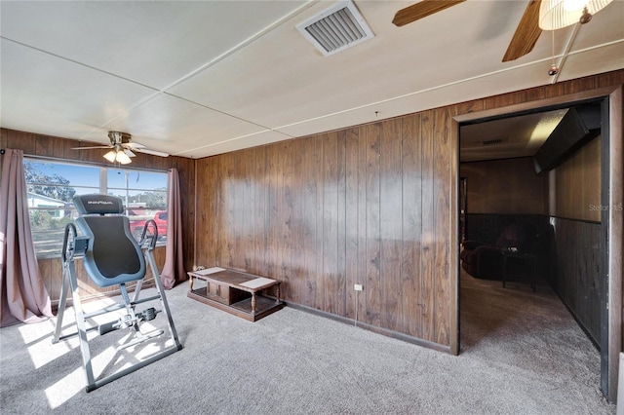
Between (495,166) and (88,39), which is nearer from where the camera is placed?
(88,39)

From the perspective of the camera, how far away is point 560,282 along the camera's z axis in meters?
4.00

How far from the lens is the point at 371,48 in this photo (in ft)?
5.22

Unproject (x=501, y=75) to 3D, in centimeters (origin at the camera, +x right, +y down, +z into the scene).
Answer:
(144, -100, 194)

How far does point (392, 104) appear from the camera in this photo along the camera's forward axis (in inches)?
97.7

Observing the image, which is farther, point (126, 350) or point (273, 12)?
point (126, 350)

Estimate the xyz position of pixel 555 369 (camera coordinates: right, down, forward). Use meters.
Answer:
(2.12, 1.42, 2.23)

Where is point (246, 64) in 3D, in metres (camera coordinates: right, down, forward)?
(-0.45, -0.98, 1.76)

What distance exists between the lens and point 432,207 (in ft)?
8.50

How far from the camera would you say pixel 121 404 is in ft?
6.15

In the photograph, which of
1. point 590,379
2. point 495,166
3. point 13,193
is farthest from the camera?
point 495,166

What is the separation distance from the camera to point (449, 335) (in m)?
2.49

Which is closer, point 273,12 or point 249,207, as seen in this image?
point 273,12

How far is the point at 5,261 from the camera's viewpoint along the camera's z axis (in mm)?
3121

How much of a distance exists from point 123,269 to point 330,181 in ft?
8.20

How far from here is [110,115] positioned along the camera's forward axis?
2723 millimetres

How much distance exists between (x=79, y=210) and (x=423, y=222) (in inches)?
142

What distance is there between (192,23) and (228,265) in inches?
156

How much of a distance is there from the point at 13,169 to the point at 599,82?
606 cm

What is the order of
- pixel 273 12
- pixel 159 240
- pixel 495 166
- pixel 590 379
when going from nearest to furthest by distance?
pixel 273 12, pixel 590 379, pixel 159 240, pixel 495 166

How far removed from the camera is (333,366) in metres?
2.31

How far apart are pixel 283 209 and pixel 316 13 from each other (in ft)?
9.18

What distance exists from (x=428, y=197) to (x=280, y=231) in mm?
2166
